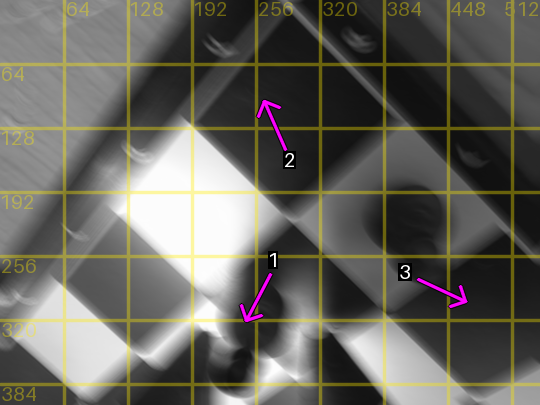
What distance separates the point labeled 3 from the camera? 3.7 in
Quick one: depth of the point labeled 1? 4.0 in
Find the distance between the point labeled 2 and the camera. 3.5 in
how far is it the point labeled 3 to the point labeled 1 2.0 in
